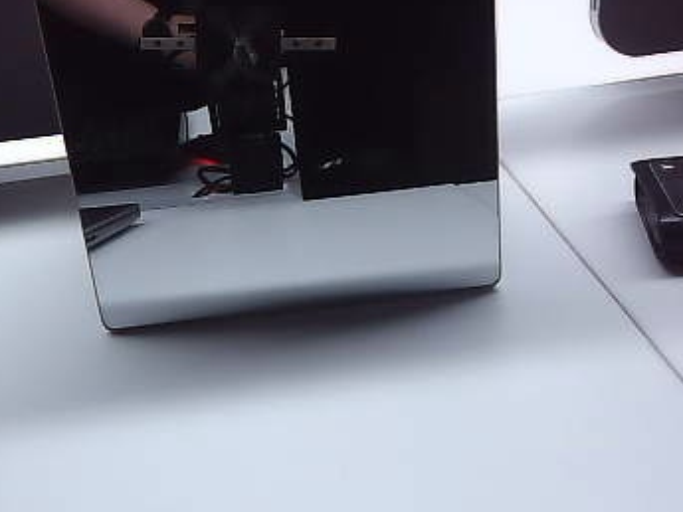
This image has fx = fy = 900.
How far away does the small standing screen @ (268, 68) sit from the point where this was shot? That's 38.9 centimeters.
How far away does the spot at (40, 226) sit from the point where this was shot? That's 55.7 centimeters.
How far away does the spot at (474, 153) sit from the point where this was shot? That's 41.9 centimeters.
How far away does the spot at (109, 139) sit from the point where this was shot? That's 39.2 centimeters.
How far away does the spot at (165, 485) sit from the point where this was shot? That's 33.1 centimeters.
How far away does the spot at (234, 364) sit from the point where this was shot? That's 40.2 centimeters.
